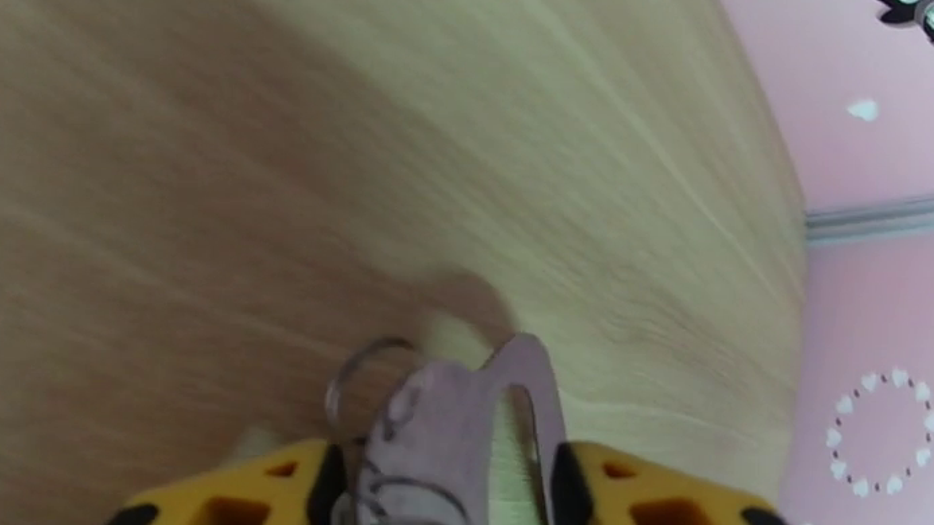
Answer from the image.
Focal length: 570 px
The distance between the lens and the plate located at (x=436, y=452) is 9.0 cm.
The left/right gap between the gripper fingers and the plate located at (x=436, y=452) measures 0.4 cm to the left.
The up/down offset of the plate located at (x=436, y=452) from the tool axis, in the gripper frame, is 0.3 cm up.
